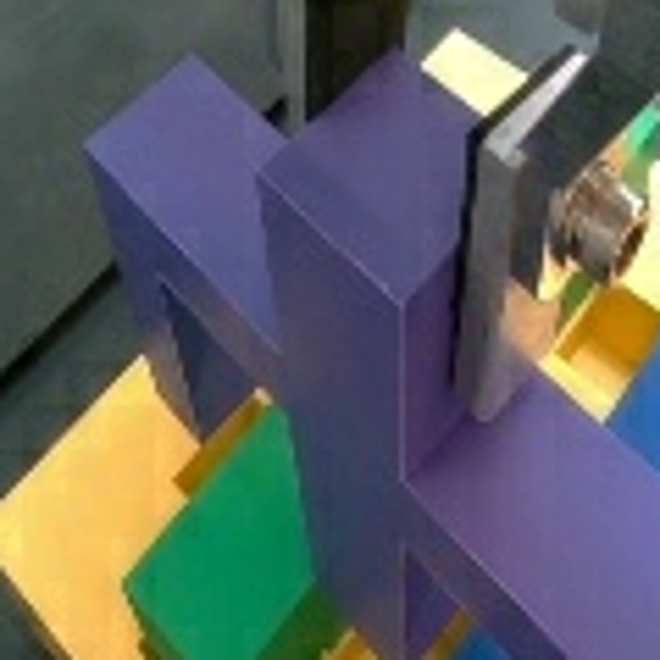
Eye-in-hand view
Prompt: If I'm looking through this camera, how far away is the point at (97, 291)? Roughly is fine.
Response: 0.38 meters

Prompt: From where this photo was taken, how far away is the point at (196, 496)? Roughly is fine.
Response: 0.22 meters

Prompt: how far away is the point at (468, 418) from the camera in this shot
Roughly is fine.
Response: 0.15 meters

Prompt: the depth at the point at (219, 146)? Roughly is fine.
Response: 0.19 meters

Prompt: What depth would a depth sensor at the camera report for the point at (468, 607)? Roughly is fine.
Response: 0.15 meters

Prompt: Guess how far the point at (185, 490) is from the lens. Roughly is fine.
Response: 0.27 meters

